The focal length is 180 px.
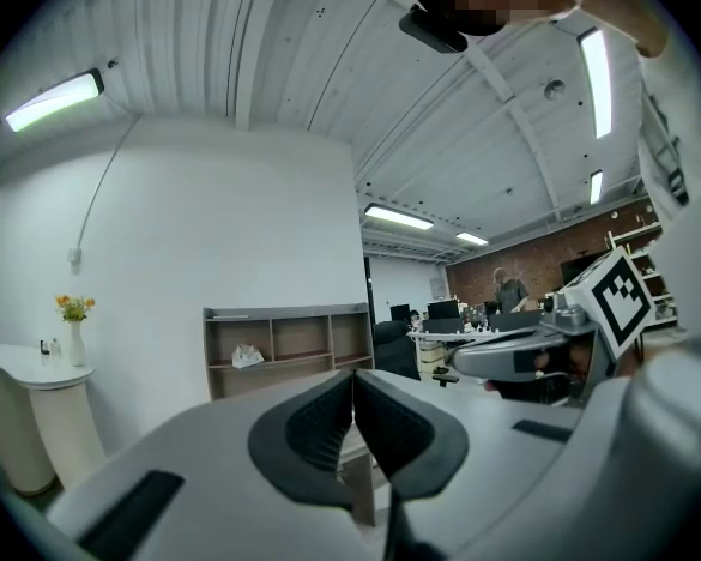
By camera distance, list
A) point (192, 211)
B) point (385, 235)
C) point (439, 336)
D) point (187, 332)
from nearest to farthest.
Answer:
point (187, 332), point (192, 211), point (439, 336), point (385, 235)

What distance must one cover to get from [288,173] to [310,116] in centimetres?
64.1

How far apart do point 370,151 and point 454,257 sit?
4.110 metres

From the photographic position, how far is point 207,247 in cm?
84.7

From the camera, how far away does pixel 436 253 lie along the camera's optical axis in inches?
173.55

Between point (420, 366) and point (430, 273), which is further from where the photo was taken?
point (430, 273)

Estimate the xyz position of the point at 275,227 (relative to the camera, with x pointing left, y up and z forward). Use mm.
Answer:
(464, 329, 1046)

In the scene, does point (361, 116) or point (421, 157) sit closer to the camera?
point (361, 116)

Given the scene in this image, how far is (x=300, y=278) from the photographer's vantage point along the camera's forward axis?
3.456 ft

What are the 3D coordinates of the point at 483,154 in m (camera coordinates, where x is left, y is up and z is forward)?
(-1.552, 1.499, 1.580)

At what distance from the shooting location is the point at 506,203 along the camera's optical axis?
2.482m

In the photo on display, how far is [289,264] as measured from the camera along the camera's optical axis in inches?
40.95

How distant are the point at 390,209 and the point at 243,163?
161.5cm

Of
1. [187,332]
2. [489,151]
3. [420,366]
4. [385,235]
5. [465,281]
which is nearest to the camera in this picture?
[187,332]

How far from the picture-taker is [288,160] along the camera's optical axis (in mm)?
1190

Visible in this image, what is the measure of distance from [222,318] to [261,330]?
8.94 inches

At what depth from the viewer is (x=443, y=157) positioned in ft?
5.640

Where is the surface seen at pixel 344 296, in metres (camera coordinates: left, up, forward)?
(0.039, -0.104, 1.157)

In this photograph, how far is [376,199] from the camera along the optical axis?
2.532m

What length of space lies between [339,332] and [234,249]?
78.6 centimetres

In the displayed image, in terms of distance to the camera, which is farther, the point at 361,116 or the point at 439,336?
the point at 439,336

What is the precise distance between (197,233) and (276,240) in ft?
1.525

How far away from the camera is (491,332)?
75.90 inches
